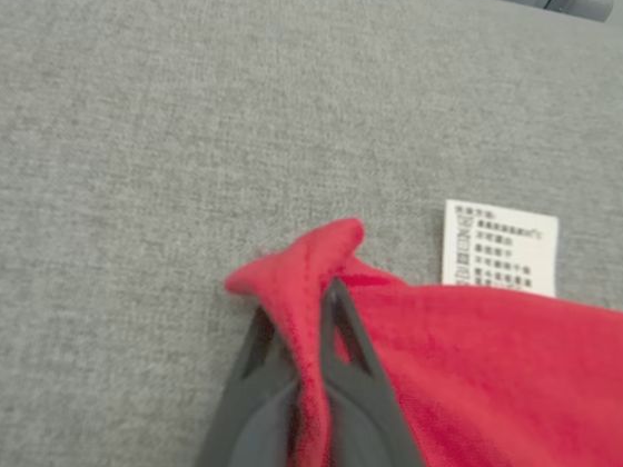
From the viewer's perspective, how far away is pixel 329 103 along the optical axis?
0.486ft

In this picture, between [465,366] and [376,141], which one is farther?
[376,141]

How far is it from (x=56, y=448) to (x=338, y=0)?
15.9 centimetres

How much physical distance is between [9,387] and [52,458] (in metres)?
0.014

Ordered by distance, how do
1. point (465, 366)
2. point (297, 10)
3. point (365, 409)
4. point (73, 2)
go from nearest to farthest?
point (365, 409), point (465, 366), point (73, 2), point (297, 10)

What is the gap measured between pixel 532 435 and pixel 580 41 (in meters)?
0.169

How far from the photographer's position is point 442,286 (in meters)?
0.114

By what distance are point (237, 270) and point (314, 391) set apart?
0.116 ft

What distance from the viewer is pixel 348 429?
0.235 feet

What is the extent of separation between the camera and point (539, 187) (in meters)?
0.144

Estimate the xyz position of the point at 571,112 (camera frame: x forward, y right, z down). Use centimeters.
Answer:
(17.2, 8.3, -3.9)

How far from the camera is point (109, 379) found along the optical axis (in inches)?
3.61

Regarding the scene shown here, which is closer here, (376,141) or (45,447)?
(45,447)

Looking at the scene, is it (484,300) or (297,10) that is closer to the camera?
(484,300)

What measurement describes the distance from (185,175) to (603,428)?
101mm

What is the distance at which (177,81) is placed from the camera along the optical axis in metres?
0.141

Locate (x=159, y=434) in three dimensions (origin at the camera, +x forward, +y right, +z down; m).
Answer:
(0.088, -0.025, 0.033)

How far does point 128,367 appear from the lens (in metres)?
0.094

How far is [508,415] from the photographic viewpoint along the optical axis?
10.2 cm

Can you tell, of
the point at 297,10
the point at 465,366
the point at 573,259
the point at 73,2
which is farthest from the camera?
the point at 297,10

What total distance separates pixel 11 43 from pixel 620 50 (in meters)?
0.214

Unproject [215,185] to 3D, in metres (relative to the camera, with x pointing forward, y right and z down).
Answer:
(0.122, -0.021, -0.011)

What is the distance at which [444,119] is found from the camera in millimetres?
155
